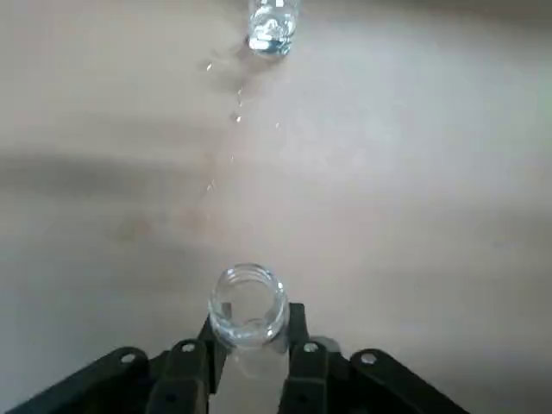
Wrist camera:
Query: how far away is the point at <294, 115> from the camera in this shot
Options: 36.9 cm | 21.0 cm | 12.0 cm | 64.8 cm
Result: 36.9 cm
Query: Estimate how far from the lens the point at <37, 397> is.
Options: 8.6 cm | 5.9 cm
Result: 8.6 cm
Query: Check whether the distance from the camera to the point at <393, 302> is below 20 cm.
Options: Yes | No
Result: No
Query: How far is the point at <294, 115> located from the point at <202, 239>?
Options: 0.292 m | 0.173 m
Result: 0.173 m
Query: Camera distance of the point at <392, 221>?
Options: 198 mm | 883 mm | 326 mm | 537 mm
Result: 326 mm
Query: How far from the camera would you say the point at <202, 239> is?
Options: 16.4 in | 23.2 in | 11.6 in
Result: 11.6 in
